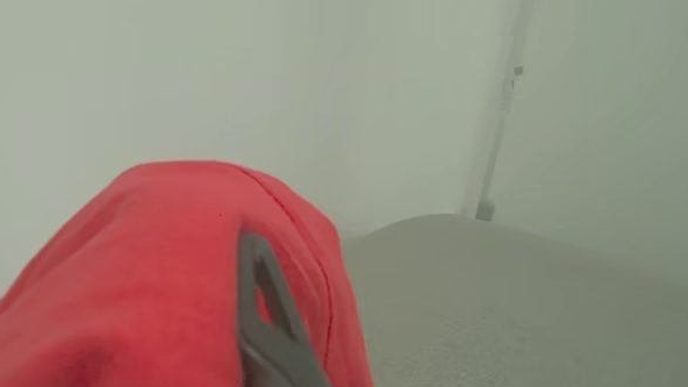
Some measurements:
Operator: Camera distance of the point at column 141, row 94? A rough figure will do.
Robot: 517 mm
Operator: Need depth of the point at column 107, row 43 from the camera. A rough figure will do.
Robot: 480 mm
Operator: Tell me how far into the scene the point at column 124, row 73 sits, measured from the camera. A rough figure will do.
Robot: 499 mm
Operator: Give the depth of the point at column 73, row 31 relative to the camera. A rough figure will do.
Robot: 455 mm
